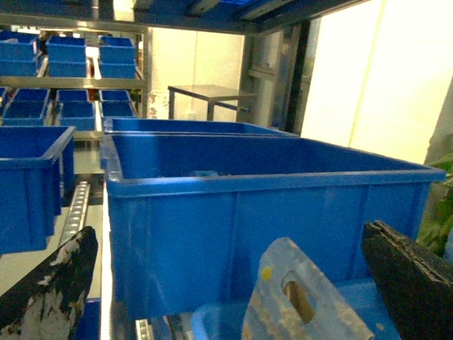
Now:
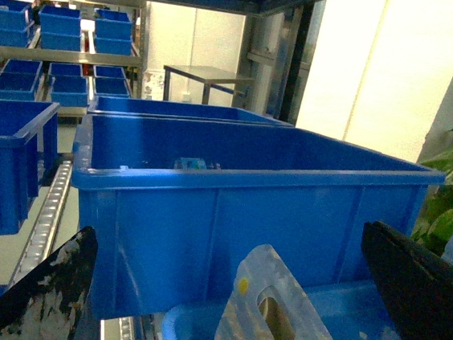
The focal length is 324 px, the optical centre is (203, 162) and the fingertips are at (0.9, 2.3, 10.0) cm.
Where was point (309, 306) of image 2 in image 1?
[327, 282]
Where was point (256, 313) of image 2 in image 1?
[280, 295]
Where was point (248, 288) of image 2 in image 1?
[271, 275]
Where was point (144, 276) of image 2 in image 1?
[172, 277]
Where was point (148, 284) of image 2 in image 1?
[175, 285]
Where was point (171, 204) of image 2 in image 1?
[196, 209]
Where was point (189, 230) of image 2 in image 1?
[212, 232]
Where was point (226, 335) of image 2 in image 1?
[253, 321]
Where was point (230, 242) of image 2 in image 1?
[250, 242]
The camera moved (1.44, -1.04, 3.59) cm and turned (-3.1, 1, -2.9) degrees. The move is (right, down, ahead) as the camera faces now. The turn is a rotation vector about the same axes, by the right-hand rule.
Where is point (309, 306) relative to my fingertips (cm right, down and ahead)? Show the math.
Match in image 1: (327, 282)
Lens distortion: small
With the camera's turn undone = (327, 282) rotated by (3.1, -1, 2.9) degrees = (313, 268)
Shift in y = 268 - 306 = -38 px
Pixels from centre = 268 - 162 = 106 px
Depth = (focal length × move down - pixels from centre × move ahead) / shift = (324 × (-1.04) - 106 × 3.59) / (-38) = (-336.96 - 380.54) / (-38) = -717.5 / (-38) = 18.9 cm
Right of the camera = (x - centre x) × depth / focal length = (309 - 203) × 18.9 / 324 = 6.2 cm
Down from the camera = (y - centre y) × depth / focal length = (306 - 162) × 18.9 / 324 = 8.4 cm
From the fingertips = (right, down, depth) - fingertips = (6.2, 8.4, 18.9) - (0.9, 2.3, 10.0) = (5.3, 6.1, 8.9) cm
Is that point where the fingertips would close? no
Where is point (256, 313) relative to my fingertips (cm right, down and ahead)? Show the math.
Match in image 1: (280, 295)
Lens distortion: small
With the camera's turn undone = (280, 295) rotated by (3.1, -1, 2.9) degrees = (266, 278)
Shift in y = 278 - 313 = -35 px
Pixels from centre = 278 - 162 = 116 px
Depth = (focal length × move down - pixels from centre × move ahead) / shift = (324 × (-1.04) - 116 × 3.59) / (-35) = (-336.96 - 416.44) / (-35) = -753.4 / (-35) = 21.5 cm
Right of the camera = (x - centre x) × depth / focal length = (256 - 203) × 21.5 / 324 = 3.5 cm
Down from the camera = (y - centre y) × depth / focal length = (313 - 162) × 21.5 / 324 = 10.0 cm
From the fingertips = (right, down, depth) - fingertips = (3.5, 10.0, 21.5) - (0.9, 2.3, 10.0) = (2.6, 7.7, 11.5) cm
Is that point where the fingertips would close? no
